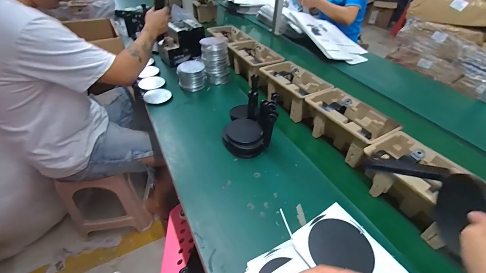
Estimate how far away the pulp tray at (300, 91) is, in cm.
79.2
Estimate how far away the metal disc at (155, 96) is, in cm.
81.6
